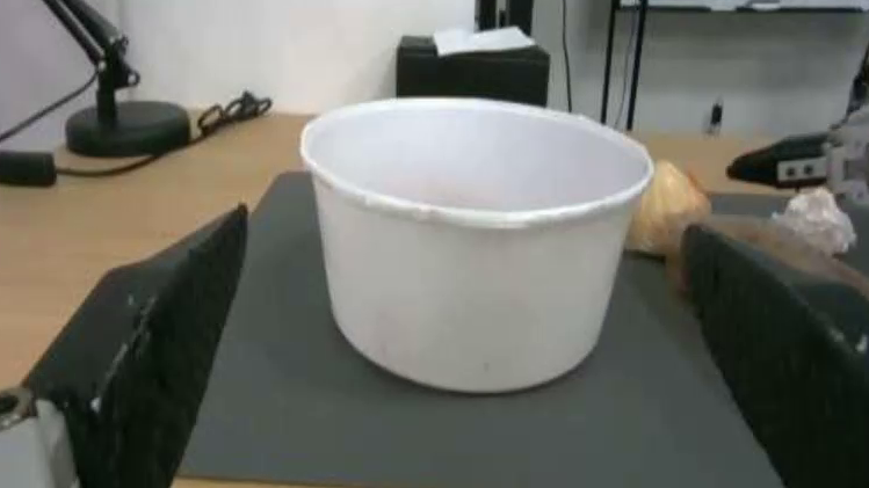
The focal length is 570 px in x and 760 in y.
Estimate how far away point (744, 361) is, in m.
0.10
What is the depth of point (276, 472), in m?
0.28
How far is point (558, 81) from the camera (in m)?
2.96
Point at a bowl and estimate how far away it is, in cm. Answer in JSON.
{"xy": [477, 240], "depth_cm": 27.9}
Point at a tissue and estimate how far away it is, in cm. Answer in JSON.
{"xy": [816, 220], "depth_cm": 49.3}
